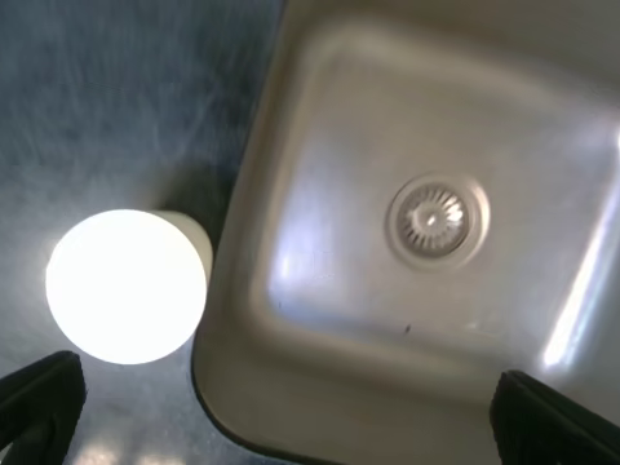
Depth estimate for pixel column 20, row 129, please. Measure in mm.
254
Judging from the image, how far is pixel column 129, row 34 from pixel column 91, row 235 in mm?
141
Is pixel column 129, row 34 nearer to the point the photo was taken from than pixel column 91, row 235?
No.
